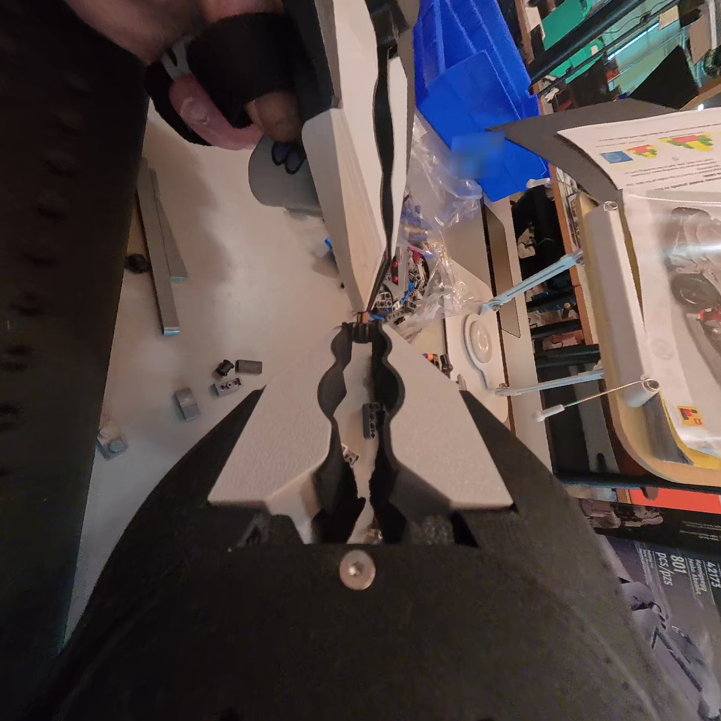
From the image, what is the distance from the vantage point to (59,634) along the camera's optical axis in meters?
0.12

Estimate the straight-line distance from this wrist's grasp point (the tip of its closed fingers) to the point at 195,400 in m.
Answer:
0.10

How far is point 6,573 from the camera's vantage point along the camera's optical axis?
0.10 m

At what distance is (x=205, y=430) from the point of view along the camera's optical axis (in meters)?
0.17

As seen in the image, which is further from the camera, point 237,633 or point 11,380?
point 11,380

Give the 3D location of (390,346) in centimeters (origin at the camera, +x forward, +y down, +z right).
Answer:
(11.6, -0.6, 1.1)

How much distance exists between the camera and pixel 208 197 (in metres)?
0.20

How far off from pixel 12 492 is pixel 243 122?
0.16 meters

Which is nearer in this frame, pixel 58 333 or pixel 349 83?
pixel 349 83

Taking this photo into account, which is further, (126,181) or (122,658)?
(126,181)

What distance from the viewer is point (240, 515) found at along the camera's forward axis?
0.06 meters

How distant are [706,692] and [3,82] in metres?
0.70

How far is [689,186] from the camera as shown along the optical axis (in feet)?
1.11

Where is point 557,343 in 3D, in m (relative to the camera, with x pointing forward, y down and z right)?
(2.104, -0.121, 1.373)

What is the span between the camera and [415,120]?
0.34m

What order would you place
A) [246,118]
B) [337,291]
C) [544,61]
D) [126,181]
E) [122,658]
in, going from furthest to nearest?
[544,61] → [337,291] → [126,181] → [246,118] → [122,658]

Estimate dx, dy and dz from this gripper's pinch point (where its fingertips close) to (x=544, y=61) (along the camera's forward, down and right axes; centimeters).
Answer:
(65.5, -78.3, 49.1)

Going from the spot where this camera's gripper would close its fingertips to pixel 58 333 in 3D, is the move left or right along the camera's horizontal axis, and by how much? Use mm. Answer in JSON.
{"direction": "left", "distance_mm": 125}

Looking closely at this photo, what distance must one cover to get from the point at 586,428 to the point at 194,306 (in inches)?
54.55

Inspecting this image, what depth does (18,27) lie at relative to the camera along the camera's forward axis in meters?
0.13

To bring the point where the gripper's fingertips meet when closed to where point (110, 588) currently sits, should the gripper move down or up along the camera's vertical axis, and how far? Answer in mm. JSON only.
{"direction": "down", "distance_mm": 53}

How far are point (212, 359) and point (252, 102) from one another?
13.0 cm

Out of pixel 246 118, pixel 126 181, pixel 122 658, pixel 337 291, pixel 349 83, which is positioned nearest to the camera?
pixel 122 658

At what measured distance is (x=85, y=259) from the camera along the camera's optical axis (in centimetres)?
13.5

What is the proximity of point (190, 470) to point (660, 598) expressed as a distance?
0.53 metres

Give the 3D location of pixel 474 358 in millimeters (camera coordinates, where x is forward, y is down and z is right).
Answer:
(415, -3, 156)
